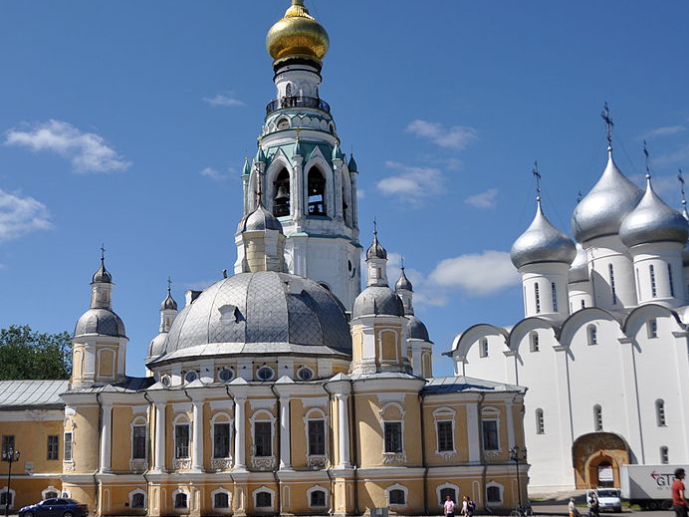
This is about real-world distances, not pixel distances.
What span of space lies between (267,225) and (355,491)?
16.8 meters

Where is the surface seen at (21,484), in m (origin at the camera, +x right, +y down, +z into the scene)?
(-16.97, 11.88, 48.37)

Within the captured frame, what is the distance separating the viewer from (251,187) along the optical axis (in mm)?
60177

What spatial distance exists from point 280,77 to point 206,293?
21.1m

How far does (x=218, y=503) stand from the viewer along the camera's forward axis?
41.5 m

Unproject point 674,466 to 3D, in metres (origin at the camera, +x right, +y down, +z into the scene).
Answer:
(14.04, 8.86, 40.48)

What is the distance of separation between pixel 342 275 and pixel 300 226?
399cm

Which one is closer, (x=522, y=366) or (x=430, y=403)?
(x=430, y=403)

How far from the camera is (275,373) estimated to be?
142 feet

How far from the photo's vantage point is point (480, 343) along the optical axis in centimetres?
5537

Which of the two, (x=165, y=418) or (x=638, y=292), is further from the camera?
(x=638, y=292)

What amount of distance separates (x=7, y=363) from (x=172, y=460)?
1305 inches

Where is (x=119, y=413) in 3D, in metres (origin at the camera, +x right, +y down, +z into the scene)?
(-10.73, 7.42, 44.15)

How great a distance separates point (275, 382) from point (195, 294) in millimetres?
15568

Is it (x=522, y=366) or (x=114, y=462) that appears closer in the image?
(x=114, y=462)

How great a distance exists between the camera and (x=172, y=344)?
4663 cm

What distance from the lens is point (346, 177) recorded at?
60.5 metres

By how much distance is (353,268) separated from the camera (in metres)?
59.5

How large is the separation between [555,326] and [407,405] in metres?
15.4

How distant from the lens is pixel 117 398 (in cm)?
4407

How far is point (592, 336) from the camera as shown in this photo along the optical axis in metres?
51.3
